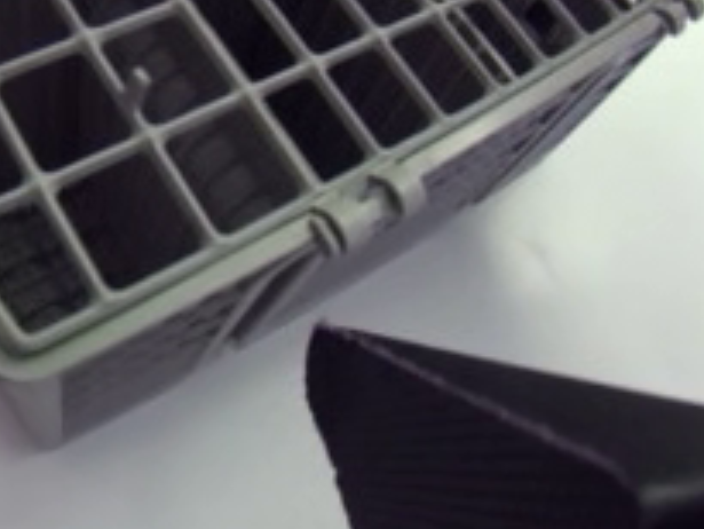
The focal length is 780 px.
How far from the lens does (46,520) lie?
0.191 meters

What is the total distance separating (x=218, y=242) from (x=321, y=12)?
5.5 centimetres

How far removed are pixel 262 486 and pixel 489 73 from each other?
0.132 m

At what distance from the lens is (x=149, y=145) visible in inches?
4.19

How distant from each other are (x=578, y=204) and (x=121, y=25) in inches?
8.46

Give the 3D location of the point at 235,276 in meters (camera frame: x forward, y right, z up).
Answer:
(0.106, -0.016, -0.002)

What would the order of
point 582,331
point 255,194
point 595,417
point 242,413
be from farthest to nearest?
1. point 582,331
2. point 242,413
3. point 255,194
4. point 595,417

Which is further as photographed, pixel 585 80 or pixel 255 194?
pixel 585 80

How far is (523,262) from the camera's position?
27.0 centimetres

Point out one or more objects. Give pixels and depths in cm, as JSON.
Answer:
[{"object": "grey basket", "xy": [139, 317], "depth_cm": 10.0}]

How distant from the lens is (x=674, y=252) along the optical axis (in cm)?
29.8

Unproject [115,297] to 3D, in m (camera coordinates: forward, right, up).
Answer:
(0.098, -0.031, -0.005)

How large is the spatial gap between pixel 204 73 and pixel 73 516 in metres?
0.134

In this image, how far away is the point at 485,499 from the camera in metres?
0.070

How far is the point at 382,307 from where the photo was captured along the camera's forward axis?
24.6cm

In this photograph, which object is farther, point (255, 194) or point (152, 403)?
point (152, 403)

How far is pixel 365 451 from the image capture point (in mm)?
96

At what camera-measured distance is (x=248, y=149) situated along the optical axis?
0.116 metres
